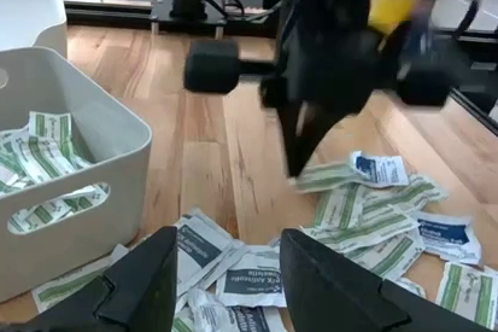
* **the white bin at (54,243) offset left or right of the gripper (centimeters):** left: 9.7
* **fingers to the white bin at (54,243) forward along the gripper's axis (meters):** 0.106
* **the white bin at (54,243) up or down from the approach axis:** down
